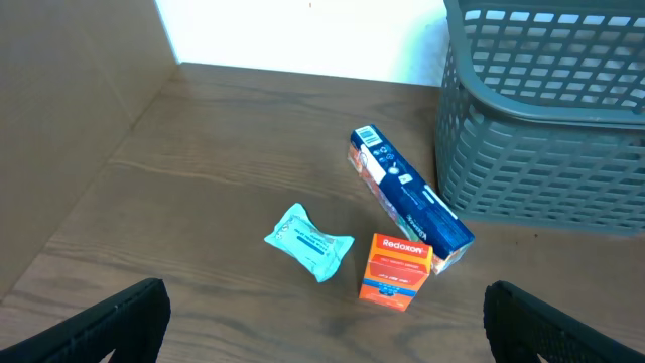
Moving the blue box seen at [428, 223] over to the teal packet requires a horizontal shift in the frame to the left.
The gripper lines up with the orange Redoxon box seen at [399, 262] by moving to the right.
